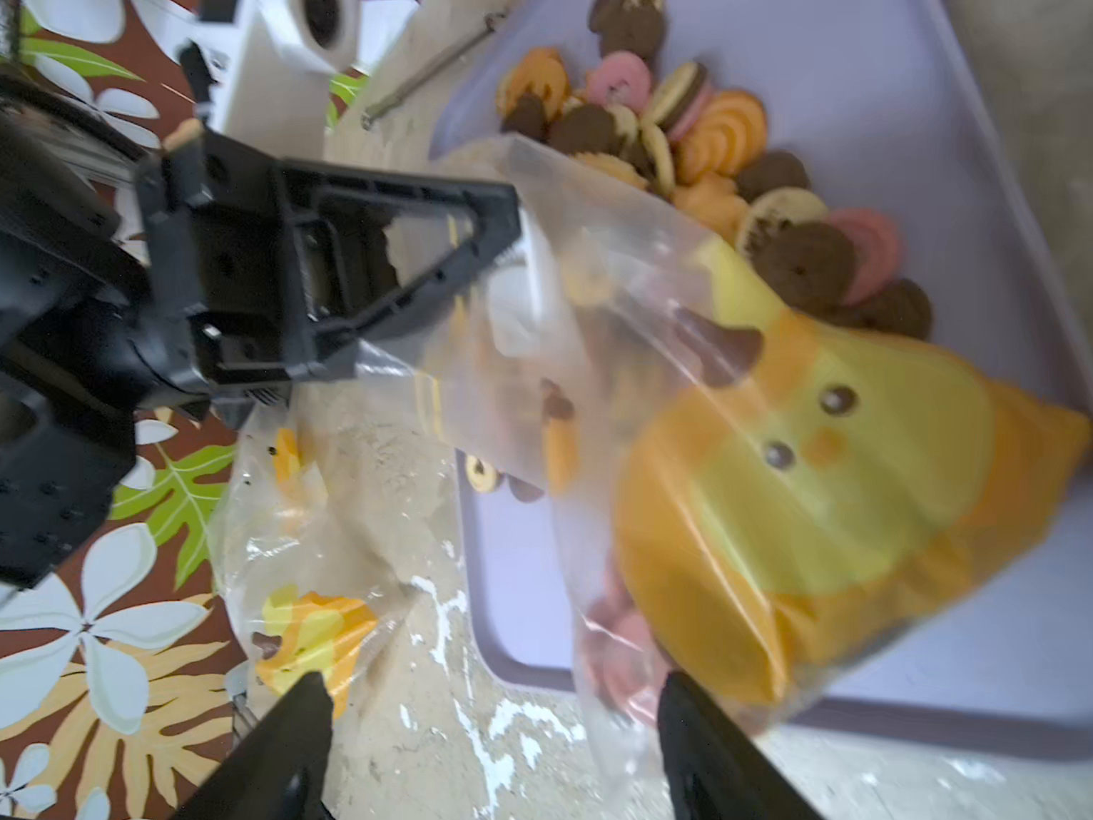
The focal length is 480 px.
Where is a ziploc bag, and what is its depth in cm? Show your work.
Pixel: (796, 477)
Opposite edges: (364, 347), (911, 626)
Span in the image = sqrt((911 - 364)^2 + (626 - 347)^2) = 614 px
Actual span ≈ 16.6 cm
Distance = focal length * actual span / span in the image = 480 * 16.6 / 614 = 13.0 cm
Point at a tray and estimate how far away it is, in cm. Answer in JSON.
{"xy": [1044, 670], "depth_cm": 13.0}
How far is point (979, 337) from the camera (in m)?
0.14
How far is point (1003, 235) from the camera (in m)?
0.14
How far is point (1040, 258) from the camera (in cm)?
12.9
